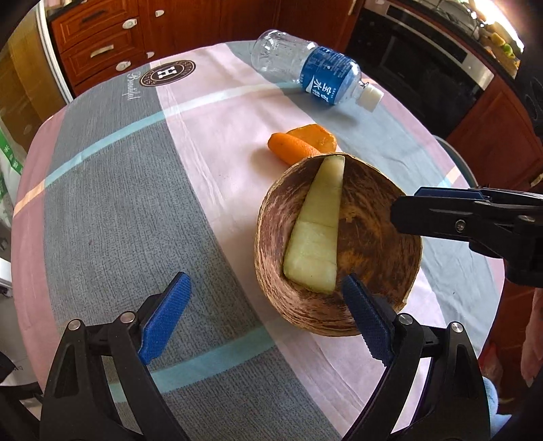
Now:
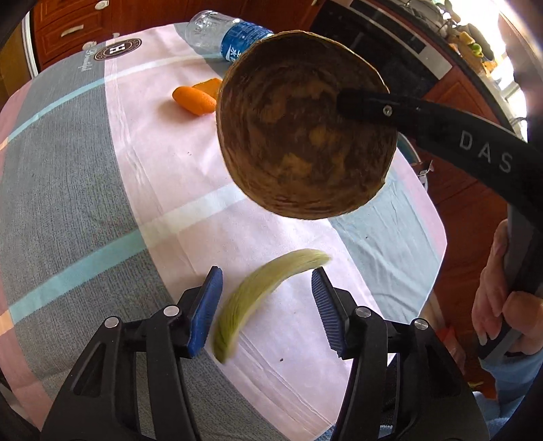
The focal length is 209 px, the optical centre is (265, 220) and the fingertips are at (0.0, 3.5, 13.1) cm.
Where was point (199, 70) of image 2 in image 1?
[281, 104]
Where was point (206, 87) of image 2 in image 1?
[303, 133]
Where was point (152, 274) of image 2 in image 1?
[283, 369]
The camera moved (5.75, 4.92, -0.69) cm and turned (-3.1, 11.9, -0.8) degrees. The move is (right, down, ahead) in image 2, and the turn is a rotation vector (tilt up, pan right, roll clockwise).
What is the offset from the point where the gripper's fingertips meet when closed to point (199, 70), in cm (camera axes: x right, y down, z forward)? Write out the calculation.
Same point in image 1: (281, 104)
Lens distortion: too large to triangulate
Estimated depth ≈ 19.3 cm
Right of the camera ≈ -8.0 cm
Down from the camera ≈ -18.0 cm
From the fingertips = (right, down, depth) − fingertips = (-8.0, -18.0, 19.3) − (0.0, 3.5, 13.1) = (-8.0, -21.5, 6.2) cm
Between the fingers? no
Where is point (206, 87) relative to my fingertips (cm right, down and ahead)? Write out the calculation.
Same point in image 1: (303, 133)
Lens distortion: too large to triangulate
Estimated depth ≈ 16.0 cm
Right of the camera ≈ -5.6 cm
Down from the camera ≈ -12.4 cm
From the fingertips = (right, down, depth) − fingertips = (-5.6, -12.4, 16.0) − (0.0, 3.5, 13.1) = (-5.6, -15.9, 2.9) cm
Between the fingers? no
